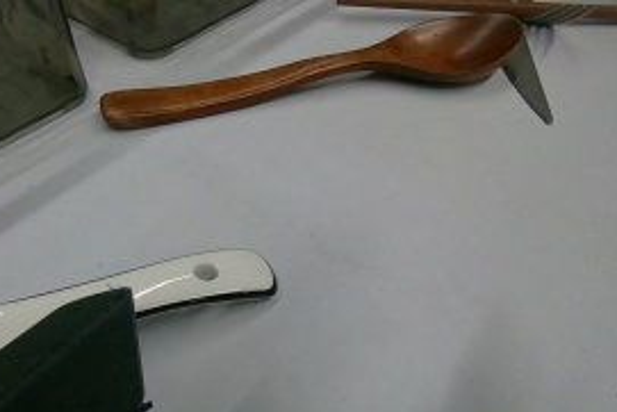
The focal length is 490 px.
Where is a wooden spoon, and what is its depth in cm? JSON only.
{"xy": [449, 51], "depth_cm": 21.1}
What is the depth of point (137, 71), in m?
0.198
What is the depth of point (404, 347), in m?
0.138
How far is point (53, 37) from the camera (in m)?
0.160
